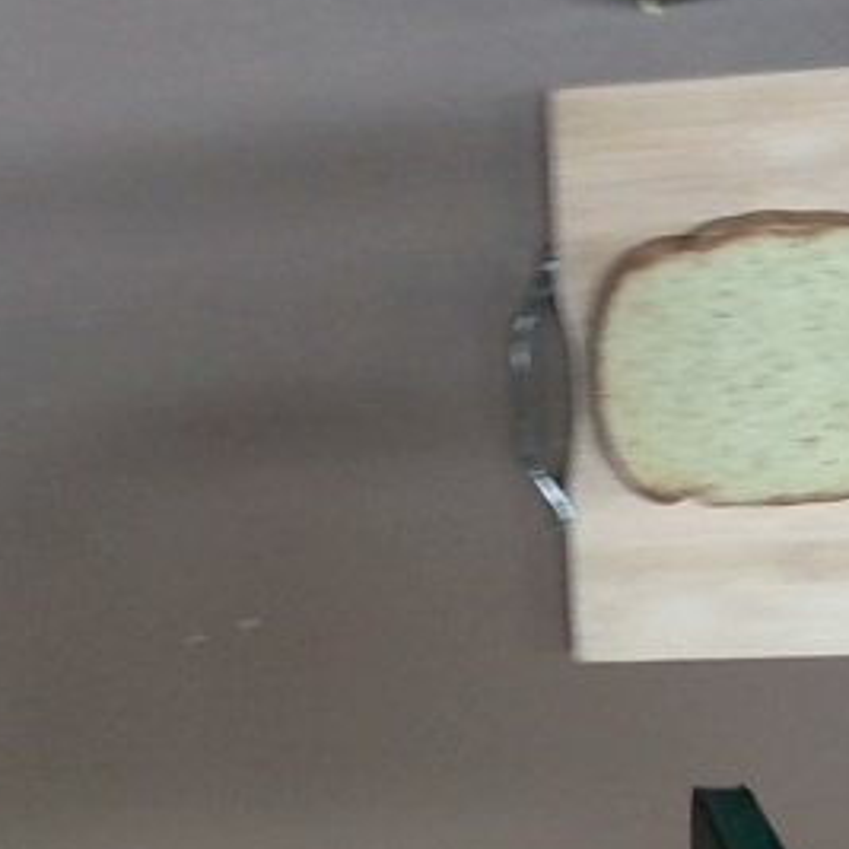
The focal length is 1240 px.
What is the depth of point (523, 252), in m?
0.478
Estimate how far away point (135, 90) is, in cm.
47.1
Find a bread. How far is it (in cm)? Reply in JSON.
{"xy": [783, 357], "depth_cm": 45.2}
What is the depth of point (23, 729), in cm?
56.3
